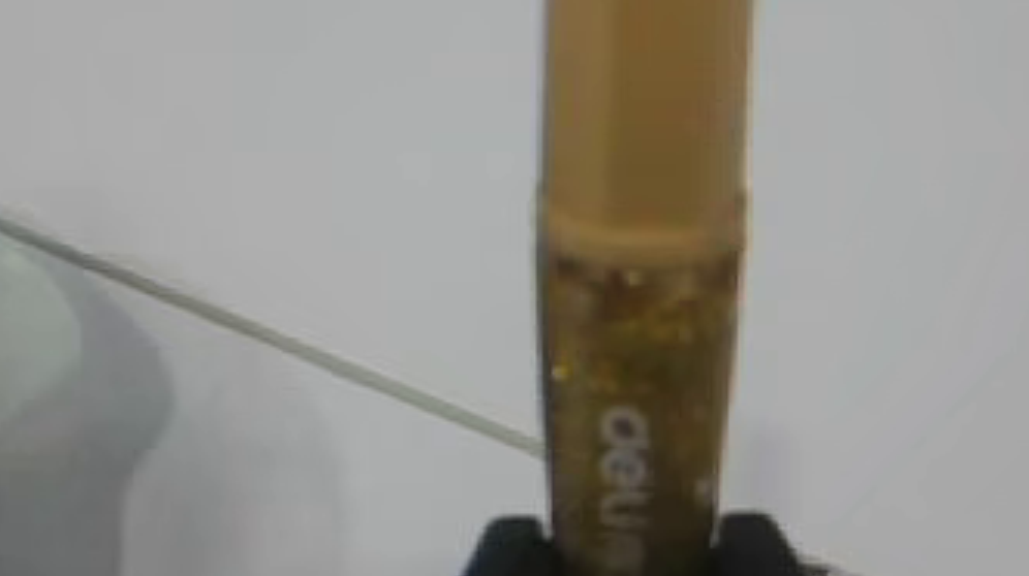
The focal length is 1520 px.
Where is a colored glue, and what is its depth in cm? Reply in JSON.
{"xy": [646, 178], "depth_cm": 9.4}
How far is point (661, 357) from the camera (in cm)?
9.8
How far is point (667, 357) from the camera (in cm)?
9.8
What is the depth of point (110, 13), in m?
0.484
